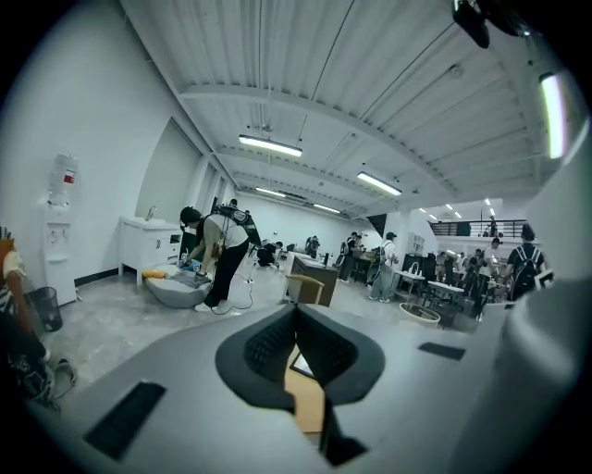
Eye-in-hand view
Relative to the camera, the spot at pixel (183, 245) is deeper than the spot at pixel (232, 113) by 0.43 m.
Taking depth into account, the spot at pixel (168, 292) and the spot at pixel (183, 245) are 1.48 m apart.
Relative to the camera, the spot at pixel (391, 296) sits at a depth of 3.30 m.
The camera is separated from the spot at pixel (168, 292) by 1.11 m.
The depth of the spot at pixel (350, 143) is 2.11 m.
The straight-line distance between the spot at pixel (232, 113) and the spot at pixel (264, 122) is 0.59 m.
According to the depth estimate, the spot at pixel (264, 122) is 2.04 m from the camera.
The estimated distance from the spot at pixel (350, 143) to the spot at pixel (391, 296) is 3.96 m.
